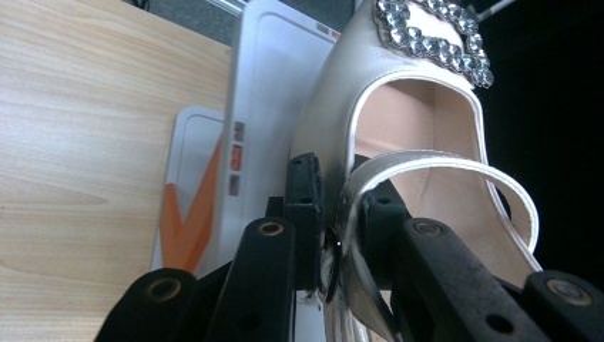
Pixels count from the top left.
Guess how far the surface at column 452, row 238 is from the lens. Approx. 2.7 inches.
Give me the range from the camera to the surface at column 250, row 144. Approx. 5.9 inches.
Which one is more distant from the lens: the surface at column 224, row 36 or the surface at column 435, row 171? The surface at column 224, row 36.
